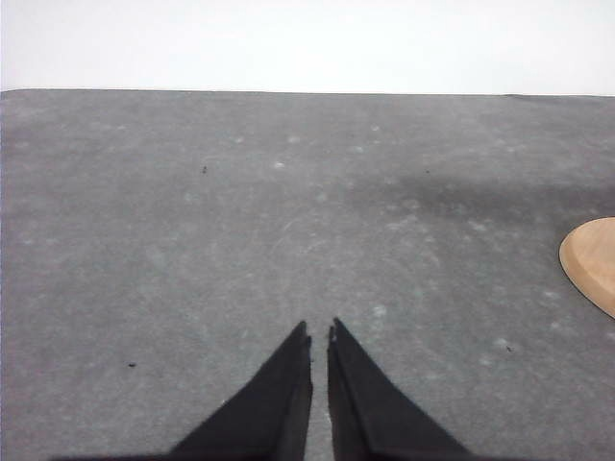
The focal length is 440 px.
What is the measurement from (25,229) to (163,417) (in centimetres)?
23.1

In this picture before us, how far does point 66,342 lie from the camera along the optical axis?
261mm

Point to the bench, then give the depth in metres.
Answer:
(192, 240), 0.353 metres

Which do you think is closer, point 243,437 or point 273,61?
point 243,437

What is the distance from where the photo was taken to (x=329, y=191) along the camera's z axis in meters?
0.432

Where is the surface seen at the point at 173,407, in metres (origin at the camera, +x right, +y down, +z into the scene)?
(-0.076, 0.092, 0.227)

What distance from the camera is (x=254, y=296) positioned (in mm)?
300

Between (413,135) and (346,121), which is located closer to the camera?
(413,135)

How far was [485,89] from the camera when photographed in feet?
2.392

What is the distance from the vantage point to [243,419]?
0.258 ft

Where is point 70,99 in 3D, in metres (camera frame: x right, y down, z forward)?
(-0.364, -0.191, 0.641)

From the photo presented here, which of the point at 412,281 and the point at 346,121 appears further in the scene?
the point at 346,121

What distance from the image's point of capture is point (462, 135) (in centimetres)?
57.4

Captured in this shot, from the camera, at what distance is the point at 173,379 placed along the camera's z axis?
0.241 meters

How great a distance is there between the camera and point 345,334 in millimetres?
118

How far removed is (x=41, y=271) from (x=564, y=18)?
76.5 cm

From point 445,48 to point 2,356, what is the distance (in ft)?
2.220

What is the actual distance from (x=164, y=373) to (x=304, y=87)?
55.3 cm
